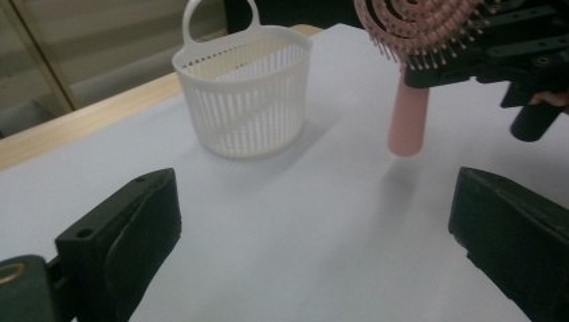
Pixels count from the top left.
- the basket at pixel (244, 94) camera depth (inches): 9.4
- the brush handle at pixel (408, 117) camera depth (inches): 8.7
- the surface at (344, 98) camera depth (inches): 15.4
